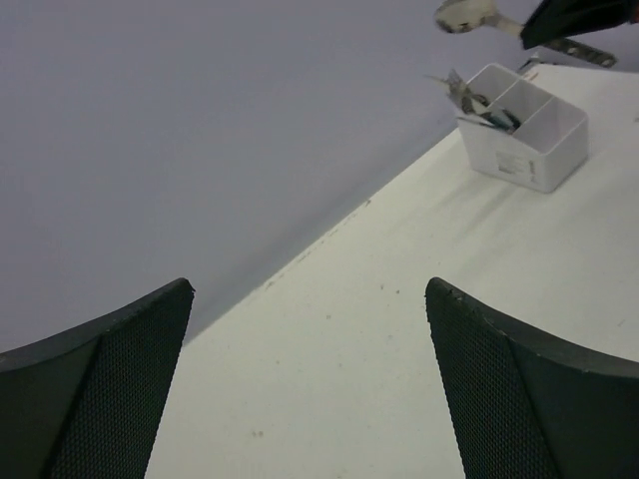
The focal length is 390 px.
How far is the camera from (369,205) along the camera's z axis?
70.8 centimetres

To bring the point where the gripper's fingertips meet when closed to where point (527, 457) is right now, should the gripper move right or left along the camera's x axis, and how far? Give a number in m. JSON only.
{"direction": "right", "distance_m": 0.047}

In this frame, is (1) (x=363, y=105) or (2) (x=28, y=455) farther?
(1) (x=363, y=105)

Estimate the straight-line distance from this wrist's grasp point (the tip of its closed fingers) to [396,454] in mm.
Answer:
341

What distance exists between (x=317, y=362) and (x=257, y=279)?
9.24 inches

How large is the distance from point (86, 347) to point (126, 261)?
585mm

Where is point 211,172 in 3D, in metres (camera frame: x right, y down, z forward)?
(-0.181, -0.111, 0.613)

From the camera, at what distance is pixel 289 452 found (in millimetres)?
466

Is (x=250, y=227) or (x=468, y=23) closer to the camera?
(x=468, y=23)

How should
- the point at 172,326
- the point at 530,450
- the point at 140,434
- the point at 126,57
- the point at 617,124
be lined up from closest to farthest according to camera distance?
the point at 530,450 < the point at 140,434 < the point at 172,326 < the point at 126,57 < the point at 617,124

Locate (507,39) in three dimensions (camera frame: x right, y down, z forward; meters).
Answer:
(0.362, -0.404, 0.766)

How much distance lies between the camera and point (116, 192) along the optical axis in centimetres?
56.1

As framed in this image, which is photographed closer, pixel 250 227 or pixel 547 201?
pixel 547 201

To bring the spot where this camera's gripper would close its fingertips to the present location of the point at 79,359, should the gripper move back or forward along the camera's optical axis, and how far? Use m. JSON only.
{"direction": "back", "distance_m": 0.062}

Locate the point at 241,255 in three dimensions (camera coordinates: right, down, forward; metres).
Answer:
(-0.153, 0.024, 0.704)

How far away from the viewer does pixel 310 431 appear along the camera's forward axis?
47.2 cm

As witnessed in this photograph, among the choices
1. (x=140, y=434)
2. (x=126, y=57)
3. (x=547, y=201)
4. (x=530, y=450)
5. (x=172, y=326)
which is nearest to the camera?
(x=530, y=450)

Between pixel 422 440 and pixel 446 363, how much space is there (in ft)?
1.110

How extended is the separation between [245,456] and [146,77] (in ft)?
1.678

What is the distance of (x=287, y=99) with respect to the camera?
2.020ft

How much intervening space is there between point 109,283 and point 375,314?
0.423 metres

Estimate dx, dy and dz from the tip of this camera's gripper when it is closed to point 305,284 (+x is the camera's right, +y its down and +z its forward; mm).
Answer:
(-26, 46, 499)

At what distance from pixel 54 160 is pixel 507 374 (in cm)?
60.1

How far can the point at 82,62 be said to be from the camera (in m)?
0.477

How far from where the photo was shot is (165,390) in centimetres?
12.9

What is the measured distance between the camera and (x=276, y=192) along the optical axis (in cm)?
67.9

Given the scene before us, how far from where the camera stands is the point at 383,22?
0.633 metres
